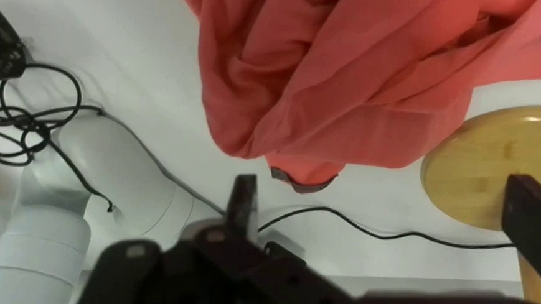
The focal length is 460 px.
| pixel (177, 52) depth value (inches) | 15.1 |
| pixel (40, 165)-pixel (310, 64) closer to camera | pixel (310, 64) |
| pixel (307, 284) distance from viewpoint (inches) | 3.6 |
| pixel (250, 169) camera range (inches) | 19.3 |
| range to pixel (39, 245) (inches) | 15.4 |
